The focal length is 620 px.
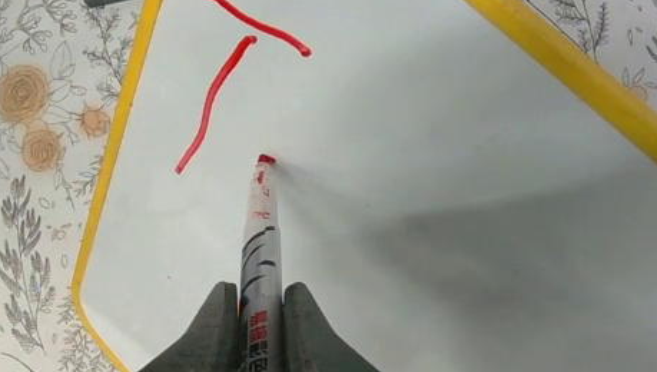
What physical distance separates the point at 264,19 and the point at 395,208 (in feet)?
0.208

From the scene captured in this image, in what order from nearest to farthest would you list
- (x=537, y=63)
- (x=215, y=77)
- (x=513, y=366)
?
(x=537, y=63) < (x=513, y=366) < (x=215, y=77)

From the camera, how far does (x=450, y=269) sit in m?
0.171

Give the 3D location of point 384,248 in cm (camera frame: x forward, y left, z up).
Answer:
(18.2, -1.6, -1.8)

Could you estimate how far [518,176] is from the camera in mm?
148

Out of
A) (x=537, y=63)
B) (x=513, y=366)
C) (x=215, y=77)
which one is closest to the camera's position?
(x=537, y=63)

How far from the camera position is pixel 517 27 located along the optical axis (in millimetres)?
134

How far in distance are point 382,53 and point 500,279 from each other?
6.5cm

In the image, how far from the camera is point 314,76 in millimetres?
171

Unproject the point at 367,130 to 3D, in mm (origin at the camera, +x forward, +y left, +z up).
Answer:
(168, -10, 14)

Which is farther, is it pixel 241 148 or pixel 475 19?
pixel 241 148

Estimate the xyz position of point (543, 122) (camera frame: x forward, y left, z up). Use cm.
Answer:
(13.9, -4.6, 1.3)

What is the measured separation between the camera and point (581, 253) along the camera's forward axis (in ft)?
0.480

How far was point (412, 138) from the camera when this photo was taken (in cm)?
16.1

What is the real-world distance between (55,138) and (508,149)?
0.317 meters

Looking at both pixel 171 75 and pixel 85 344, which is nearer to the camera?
pixel 171 75

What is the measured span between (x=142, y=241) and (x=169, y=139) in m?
0.059

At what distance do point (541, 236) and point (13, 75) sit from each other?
1.180ft

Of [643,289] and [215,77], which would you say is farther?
[215,77]

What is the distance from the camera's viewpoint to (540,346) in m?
0.163

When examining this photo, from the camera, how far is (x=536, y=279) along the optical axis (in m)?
0.156

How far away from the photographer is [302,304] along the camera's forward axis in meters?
0.123

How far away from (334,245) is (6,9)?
1.073 feet
